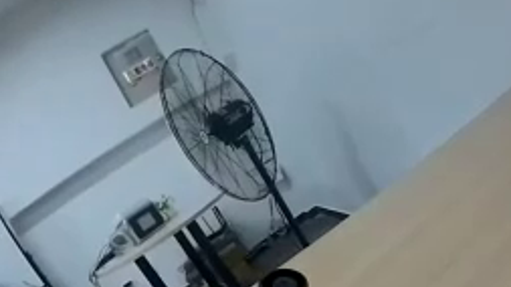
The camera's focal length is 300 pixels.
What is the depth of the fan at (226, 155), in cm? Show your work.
True size ~ 38.9 cm
Opposite edges: (198, 170), (270, 133)
Apparent size = sqrt((270 - 198)**2 + (170 - 133)**2) = 81 px
Distance = focal length * true size / apparent size = 300 * 38.9 / 81 = 144.1 cm
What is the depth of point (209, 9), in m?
2.227
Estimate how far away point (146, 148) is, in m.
2.533
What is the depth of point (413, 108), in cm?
108.9
